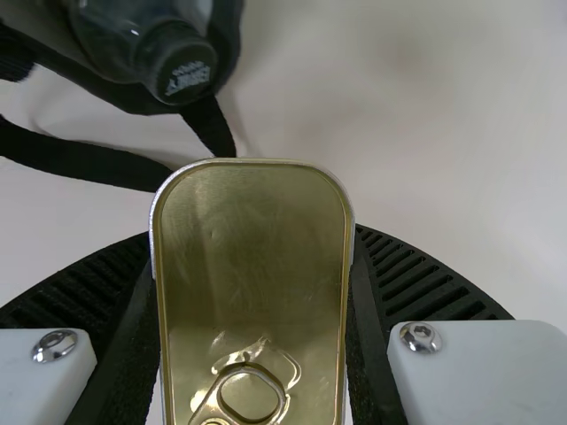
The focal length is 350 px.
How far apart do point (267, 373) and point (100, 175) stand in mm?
186

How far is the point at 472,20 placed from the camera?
0.842ft

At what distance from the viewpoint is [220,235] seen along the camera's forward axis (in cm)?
9.5

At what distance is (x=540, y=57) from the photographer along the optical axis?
0.258 meters

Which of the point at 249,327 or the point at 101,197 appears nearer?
the point at 249,327

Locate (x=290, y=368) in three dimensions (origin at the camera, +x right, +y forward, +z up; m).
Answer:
(0.002, 0.100, -0.045)

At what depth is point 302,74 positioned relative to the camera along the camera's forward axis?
0.245m

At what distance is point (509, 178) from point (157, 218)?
25.4 cm

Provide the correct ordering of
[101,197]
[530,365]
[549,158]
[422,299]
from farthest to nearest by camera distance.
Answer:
[549,158] > [101,197] > [422,299] > [530,365]

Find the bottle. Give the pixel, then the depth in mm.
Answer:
[111, 30], 173 mm

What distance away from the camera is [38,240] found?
224mm

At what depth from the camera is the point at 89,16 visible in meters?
0.171

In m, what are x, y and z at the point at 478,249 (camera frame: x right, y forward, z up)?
(0.138, 0.245, -0.026)

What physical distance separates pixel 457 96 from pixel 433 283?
8.51 inches

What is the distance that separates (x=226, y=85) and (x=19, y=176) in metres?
0.149

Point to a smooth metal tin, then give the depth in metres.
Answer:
[253, 238], 0.096 metres

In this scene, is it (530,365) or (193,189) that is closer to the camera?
(530,365)

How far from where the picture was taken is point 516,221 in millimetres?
248

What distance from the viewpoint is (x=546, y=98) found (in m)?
0.256
